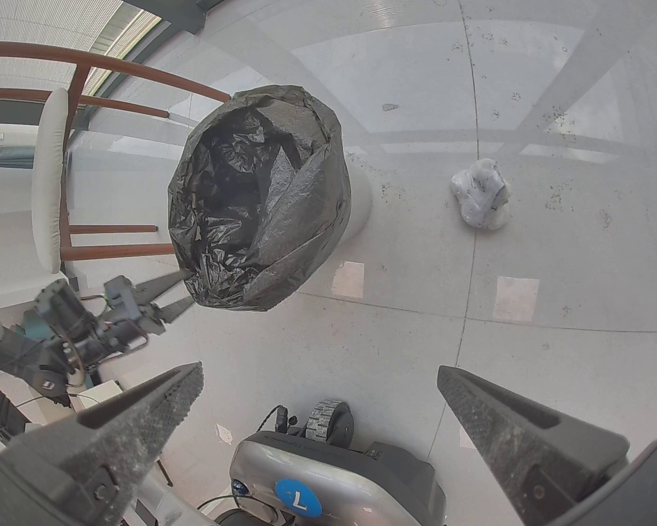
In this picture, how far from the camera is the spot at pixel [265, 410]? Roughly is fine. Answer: 28 inches
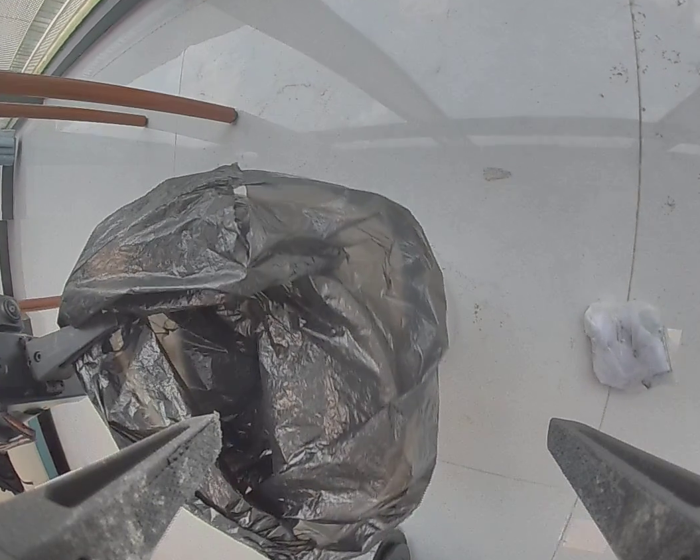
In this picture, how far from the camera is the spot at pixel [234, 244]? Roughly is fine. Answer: 6 inches
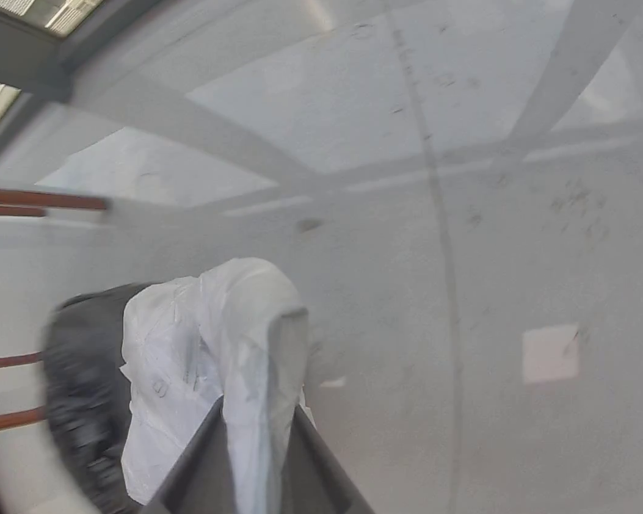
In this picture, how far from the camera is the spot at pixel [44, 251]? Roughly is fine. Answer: 27 inches
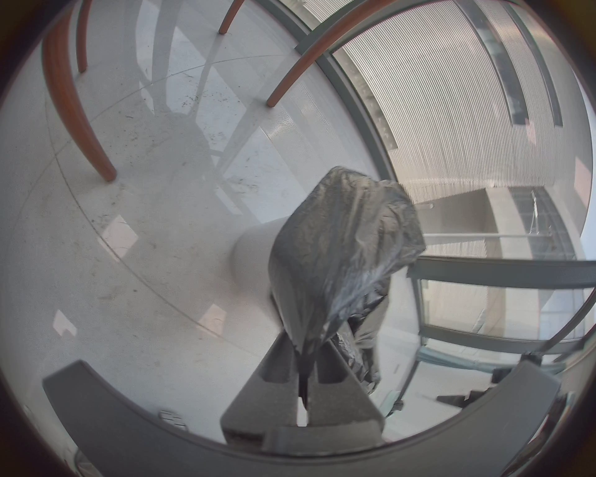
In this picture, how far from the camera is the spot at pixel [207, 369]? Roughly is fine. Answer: 11 inches
